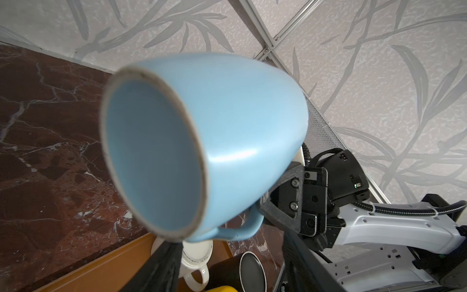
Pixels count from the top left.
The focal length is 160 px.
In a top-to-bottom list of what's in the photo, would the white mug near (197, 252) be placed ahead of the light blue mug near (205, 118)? no
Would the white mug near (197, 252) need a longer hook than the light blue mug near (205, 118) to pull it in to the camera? yes
